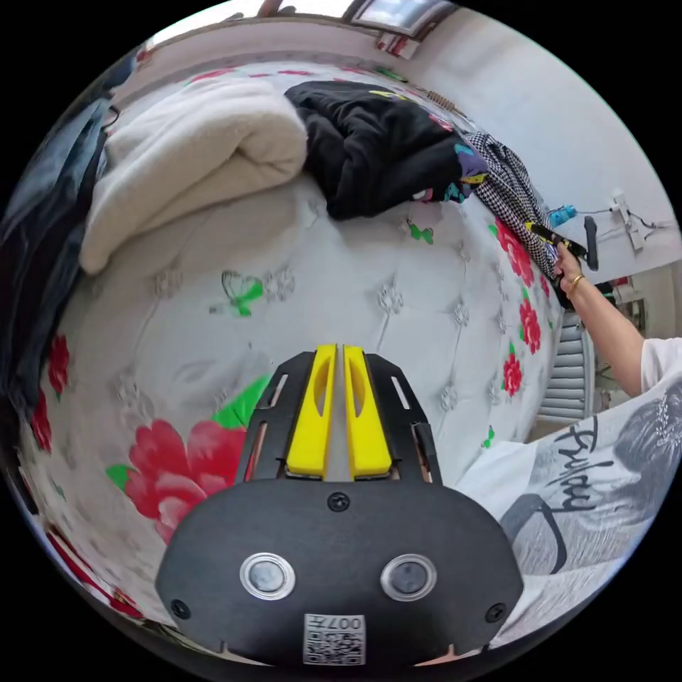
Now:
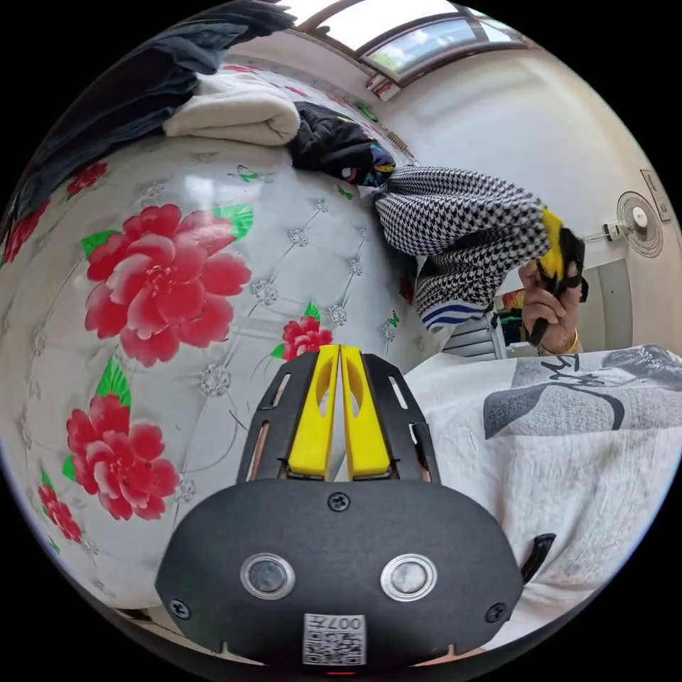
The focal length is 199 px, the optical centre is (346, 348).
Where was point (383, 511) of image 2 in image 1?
on the gripper
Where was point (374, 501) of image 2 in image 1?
on the gripper
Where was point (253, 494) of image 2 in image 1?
on the gripper
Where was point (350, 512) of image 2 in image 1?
on the gripper
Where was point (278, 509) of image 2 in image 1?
on the gripper
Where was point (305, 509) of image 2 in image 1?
on the gripper
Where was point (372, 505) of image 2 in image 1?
on the gripper
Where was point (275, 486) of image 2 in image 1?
on the gripper
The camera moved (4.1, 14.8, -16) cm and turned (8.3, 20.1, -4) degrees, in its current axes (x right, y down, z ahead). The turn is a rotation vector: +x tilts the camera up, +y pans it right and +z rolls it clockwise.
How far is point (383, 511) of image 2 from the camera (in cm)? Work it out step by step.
Match in image 1: it moves with the camera, so can't triangulate
Depth ≈ 4.2 cm
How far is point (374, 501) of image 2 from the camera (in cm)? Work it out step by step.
Match in image 1: it moves with the camera, so can't triangulate
Depth ≈ 4.5 cm
